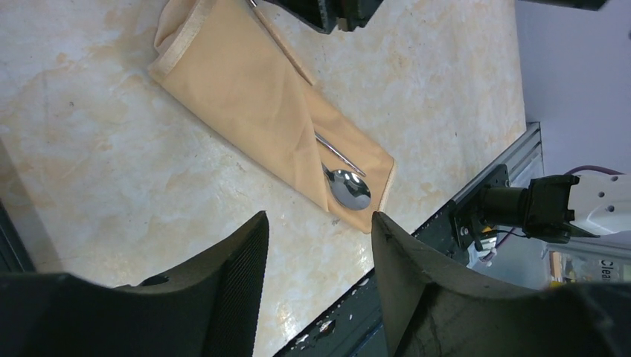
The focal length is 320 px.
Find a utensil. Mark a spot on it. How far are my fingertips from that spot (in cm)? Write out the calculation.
Where the fingertips would meet: at (320, 220), depth ~ 14.9 cm
Utensil: at (349, 187), depth ~ 30.4 cm
Forward = object depth - fingertip depth = 30.4 - 14.9 = 15.5 cm
Right of the fingertips ~ 2.7 cm
Down from the fingertips ~ -1.1 cm
Distance = sqrt(forward**2 + right**2 + down**2) = sqrt(15.5**2 + 2.7**2 + (-1.1)**2) = 15.8 cm
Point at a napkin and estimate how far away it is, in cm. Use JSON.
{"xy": [222, 68], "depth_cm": 21.4}
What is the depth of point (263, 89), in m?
0.24
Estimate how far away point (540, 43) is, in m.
0.64
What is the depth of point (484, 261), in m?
0.55
